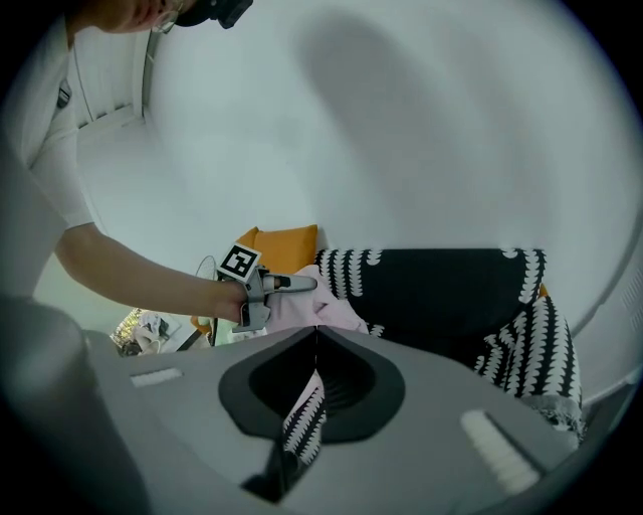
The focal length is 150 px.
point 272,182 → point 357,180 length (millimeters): 385
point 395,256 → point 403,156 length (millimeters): 321
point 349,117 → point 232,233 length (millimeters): 1139
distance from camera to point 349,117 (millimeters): 332
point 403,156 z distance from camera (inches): 13.0
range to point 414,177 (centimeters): 34.7
